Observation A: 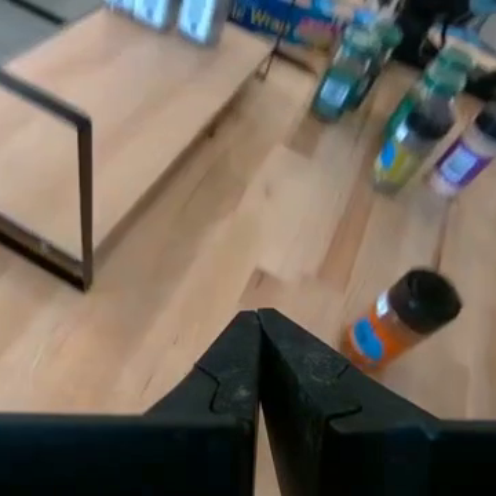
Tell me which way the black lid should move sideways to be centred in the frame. left
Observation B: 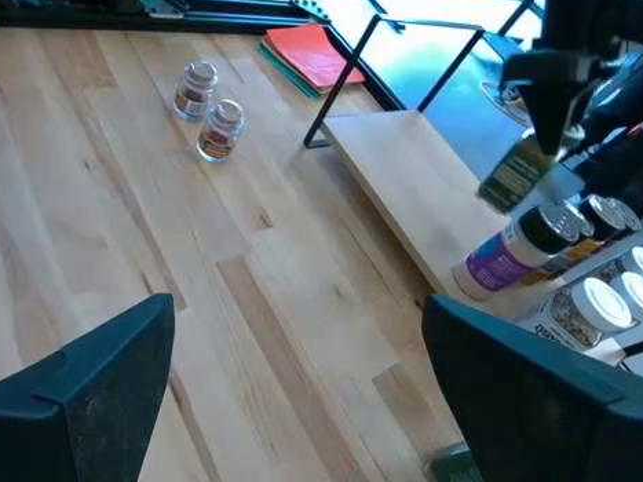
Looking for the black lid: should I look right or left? right
